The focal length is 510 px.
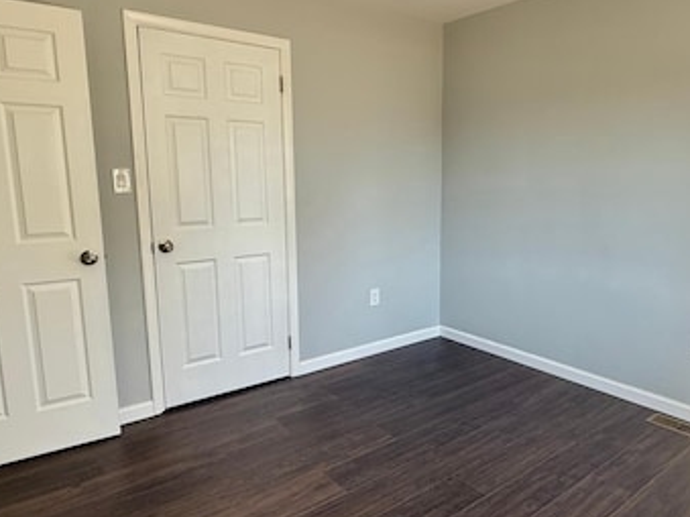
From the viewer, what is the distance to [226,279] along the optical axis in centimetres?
322

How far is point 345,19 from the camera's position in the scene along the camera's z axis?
3406mm

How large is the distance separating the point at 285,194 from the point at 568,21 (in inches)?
80.3

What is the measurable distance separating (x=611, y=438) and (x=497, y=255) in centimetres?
152

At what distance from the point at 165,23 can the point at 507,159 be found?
7.22 feet

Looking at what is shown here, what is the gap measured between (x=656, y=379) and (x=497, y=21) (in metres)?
2.54

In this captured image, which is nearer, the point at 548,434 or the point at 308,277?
the point at 548,434

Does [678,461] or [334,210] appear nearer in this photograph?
[678,461]

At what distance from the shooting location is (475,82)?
364 cm

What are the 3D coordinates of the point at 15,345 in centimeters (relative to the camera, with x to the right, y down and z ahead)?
(-146, 39, 261)

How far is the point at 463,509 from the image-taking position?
2043 millimetres

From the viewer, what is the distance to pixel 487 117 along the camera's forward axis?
11.7 ft

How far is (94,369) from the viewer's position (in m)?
2.79

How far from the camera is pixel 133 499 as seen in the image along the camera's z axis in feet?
7.61

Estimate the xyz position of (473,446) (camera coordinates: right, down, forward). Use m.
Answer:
(0.66, 0.94, 2.50)

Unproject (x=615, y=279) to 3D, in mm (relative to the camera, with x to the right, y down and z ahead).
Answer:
(1630, 128, 2858)

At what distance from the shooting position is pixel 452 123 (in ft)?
12.7

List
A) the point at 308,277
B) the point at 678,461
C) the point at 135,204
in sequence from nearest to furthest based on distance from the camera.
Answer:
the point at 678,461 → the point at 135,204 → the point at 308,277

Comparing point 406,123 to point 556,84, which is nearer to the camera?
point 556,84

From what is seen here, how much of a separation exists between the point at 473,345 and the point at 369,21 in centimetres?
246

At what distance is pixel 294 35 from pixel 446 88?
127 centimetres

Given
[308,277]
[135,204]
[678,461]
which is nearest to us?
[678,461]

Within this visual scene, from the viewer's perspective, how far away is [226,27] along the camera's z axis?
3024 mm
